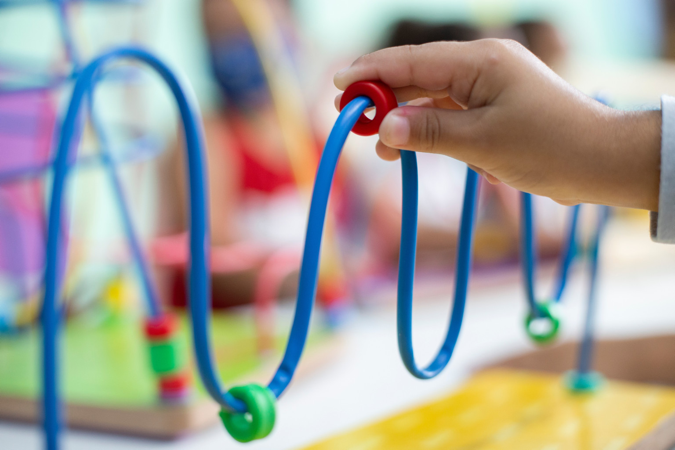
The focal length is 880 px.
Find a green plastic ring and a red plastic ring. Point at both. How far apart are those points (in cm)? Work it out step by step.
Green plastic ring: at (254, 415), depth ~ 34.3 cm
Red plastic ring: at (376, 98), depth ~ 34.6 cm
Difference in the image plane ~ 13.4 cm
Depth difference = 34.6 - 34.3 = 0.3 cm
Straight-line distance = sqrt(difference in the image plane**2 + depth difference**2) = sqrt(13.4**2 + 0.3**2) = 13.4 cm
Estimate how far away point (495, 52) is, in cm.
33.5
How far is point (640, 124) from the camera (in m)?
0.347
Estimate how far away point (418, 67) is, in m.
0.342
